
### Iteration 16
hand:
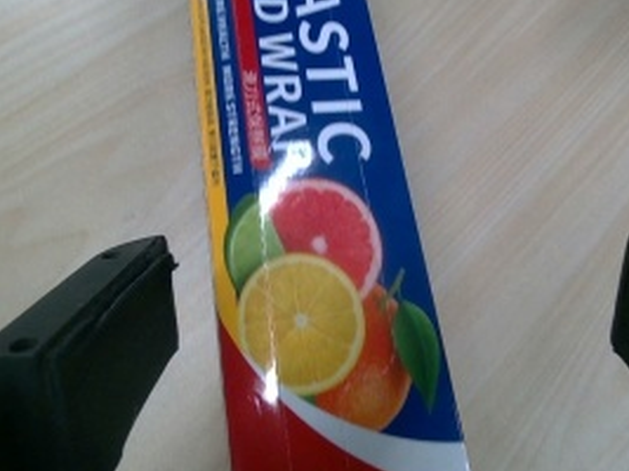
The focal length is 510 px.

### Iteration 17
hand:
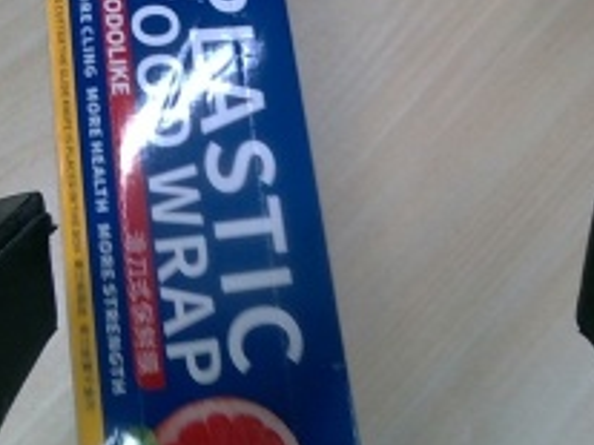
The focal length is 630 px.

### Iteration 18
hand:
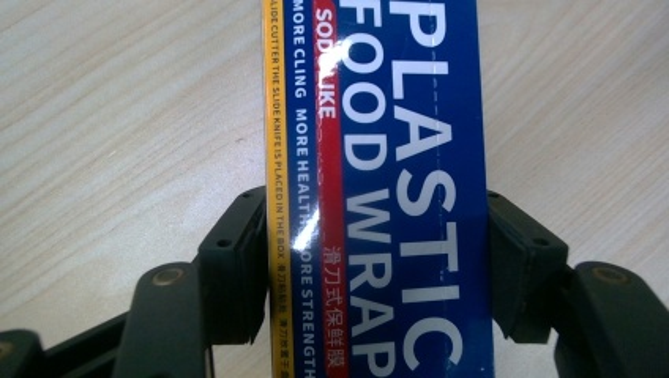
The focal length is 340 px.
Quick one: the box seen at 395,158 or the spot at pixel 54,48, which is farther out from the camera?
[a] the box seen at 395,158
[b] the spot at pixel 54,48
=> [b] the spot at pixel 54,48
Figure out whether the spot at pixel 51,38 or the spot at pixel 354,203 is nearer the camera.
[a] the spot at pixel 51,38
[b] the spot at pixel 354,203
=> [b] the spot at pixel 354,203
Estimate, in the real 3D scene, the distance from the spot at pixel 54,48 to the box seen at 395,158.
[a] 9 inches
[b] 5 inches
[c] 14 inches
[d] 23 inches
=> [b] 5 inches
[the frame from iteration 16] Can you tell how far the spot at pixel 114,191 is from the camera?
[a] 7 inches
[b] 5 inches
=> [a] 7 inches
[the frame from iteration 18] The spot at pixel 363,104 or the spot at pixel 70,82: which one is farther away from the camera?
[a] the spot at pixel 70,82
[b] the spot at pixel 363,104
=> [a] the spot at pixel 70,82
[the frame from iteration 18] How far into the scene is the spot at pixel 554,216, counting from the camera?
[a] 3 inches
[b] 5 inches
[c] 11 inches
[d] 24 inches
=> [b] 5 inches
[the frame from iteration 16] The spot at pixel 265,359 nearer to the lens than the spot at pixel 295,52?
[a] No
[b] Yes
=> [b] Yes
